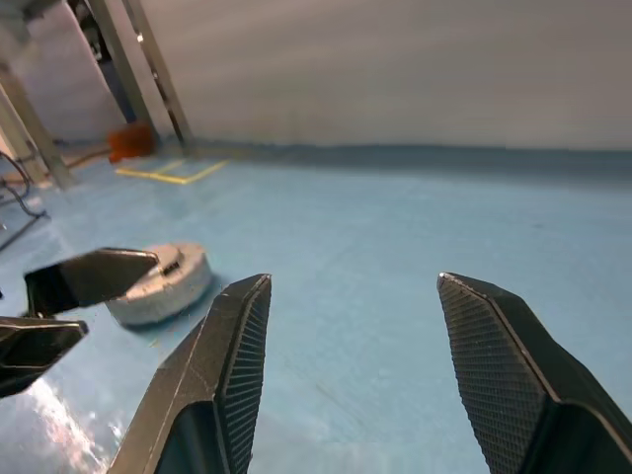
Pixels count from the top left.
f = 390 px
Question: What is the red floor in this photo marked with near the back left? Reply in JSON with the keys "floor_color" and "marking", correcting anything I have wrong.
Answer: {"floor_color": "blue, not red", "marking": "yellow lines"}

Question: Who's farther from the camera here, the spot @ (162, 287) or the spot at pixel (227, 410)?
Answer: The spot @ (162, 287)

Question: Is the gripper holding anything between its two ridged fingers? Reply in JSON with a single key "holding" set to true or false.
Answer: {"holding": false}

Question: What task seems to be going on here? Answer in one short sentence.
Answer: A gripper with open fingers is being moved over a work area, perhaps to pick something up, though the exact task isn't clear.

